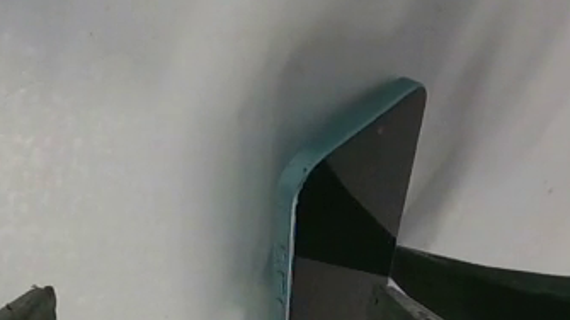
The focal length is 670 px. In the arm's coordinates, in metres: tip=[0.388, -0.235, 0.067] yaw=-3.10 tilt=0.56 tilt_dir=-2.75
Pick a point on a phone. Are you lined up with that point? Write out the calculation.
Phone: at (349, 232)
Going straight down, the gripper lands at: (105, 170)
Gap right in the picture ≈ 0.086 m
Gap up in the picture ≈ -0.054 m
Picture right, in the arm's axes = (cos(yaw), sin(yaw)) = (cos(-3.10), sin(-3.10)) = (-0.999, -0.042)
Picture up, in the arm's axes = (-sin(yaw), cos(yaw)) = (0.042, -0.999)
Move = gap right × picture right + gap up × picture up = 0.086 × (-0.999, -0.042) + (-0.054) × (0.042, -0.999) = (-0.088, 0.050) m
New position = tip + move = (0.388, -0.235) + (-0.088, 0.050) = (0.300, -0.185) m
Length of the move = √((-0.088)² + 0.050²) = 0.101 m
Lined up (within 0.02 m)? 0.101 ≥ 0.02, so no
